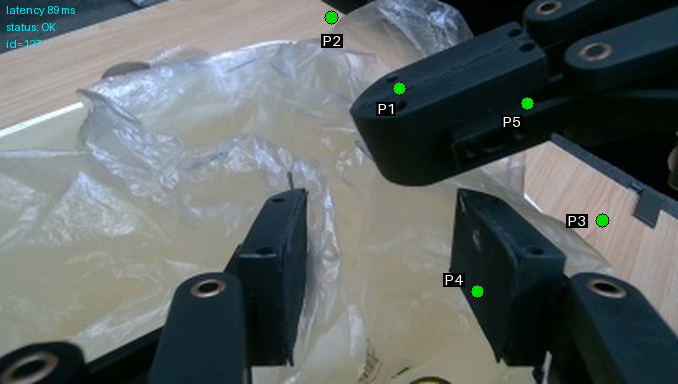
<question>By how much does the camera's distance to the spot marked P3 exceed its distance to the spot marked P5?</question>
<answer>It's 278 millimetres farther away.</answer>
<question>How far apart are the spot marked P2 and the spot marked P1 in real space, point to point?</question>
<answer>That's roughly 424 millimetres.</answer>
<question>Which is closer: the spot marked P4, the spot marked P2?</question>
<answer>The spot marked P4 is the nearer one.</answer>
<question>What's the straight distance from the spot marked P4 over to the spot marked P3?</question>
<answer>The distance is about 338 millimetres.</answer>
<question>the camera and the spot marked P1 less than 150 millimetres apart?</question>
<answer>Yes.</answer>
